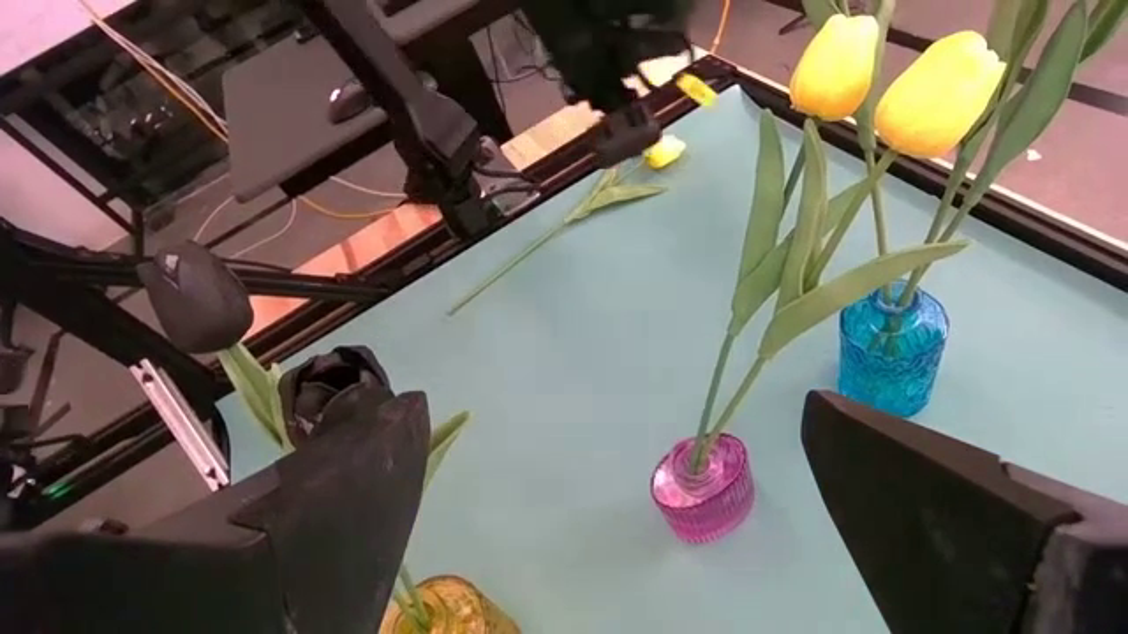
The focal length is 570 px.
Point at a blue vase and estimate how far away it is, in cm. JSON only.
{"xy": [894, 353], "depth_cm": 36.5}
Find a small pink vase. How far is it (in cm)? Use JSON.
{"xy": [702, 488], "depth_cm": 35.6}
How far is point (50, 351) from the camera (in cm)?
259.9
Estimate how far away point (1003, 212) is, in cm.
47.0
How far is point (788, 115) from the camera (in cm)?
63.8
